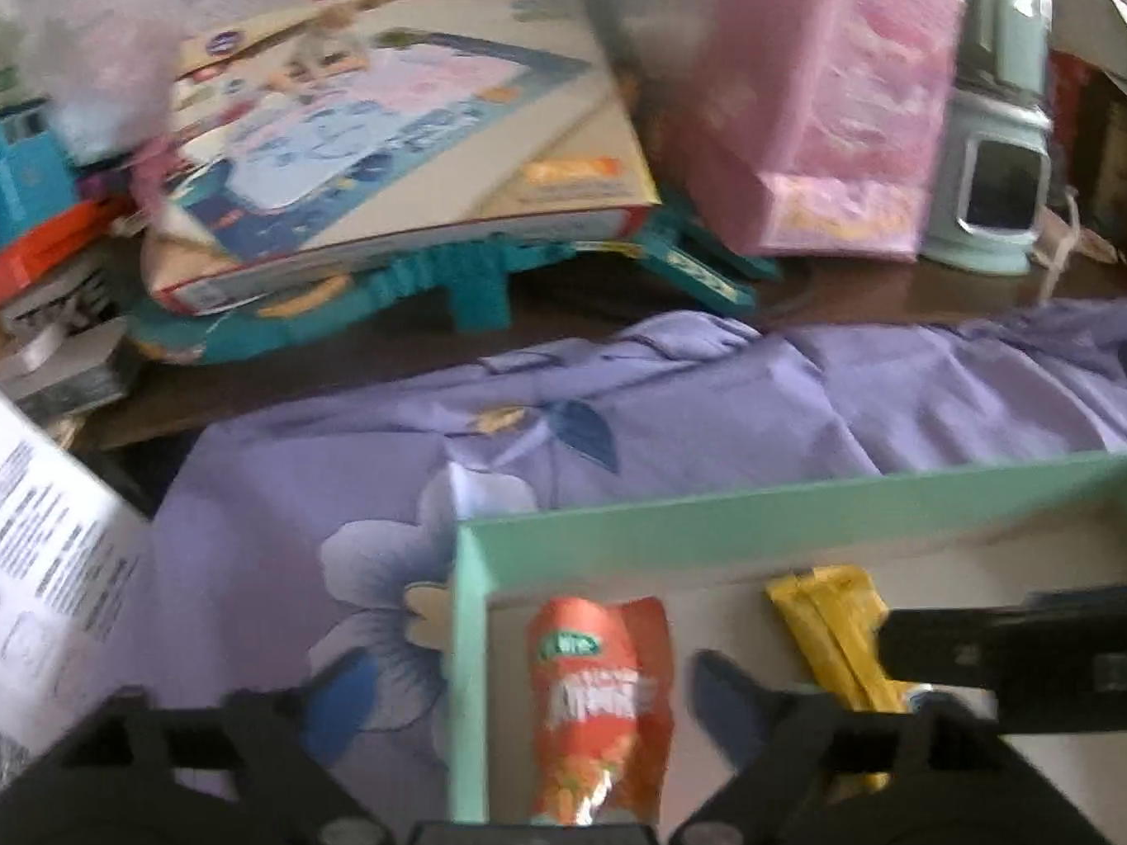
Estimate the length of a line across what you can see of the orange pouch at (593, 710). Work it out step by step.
Actual size ≈ 5.0 cm
Opposite edges: (534, 712), (671, 708)
Size in pixels = √((671 - 534)² + (712 - 708)²) = 137 px
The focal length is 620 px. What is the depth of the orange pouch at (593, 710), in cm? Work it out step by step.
Depth = focal length · actual size / size in pixels = 620 · 5.0 / 137 = 22.6 cm
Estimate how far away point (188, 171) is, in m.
0.313
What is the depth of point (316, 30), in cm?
32.4
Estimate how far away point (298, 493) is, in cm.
32.2
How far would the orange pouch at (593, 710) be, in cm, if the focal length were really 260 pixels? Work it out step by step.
Depth = focal length · actual size / size in pixels = 260 · 5.0 / 137 = 9.5 cm
